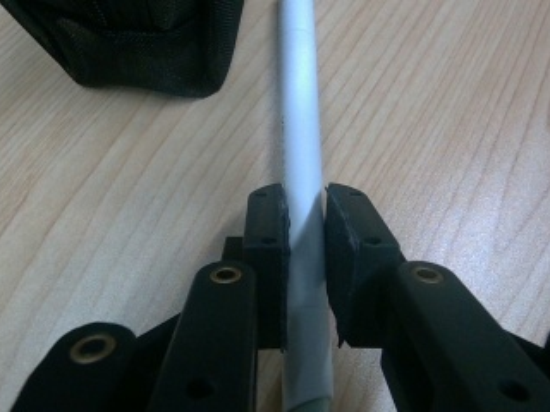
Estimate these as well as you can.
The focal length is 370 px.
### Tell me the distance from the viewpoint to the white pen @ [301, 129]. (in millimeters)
103 millimeters

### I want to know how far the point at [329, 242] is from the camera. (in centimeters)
9.1 centimeters

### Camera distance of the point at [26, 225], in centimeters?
11.5 centimeters

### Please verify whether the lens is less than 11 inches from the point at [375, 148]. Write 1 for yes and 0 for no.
1

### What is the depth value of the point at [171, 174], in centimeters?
12.0 centimeters

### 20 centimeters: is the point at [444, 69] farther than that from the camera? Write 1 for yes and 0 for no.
0

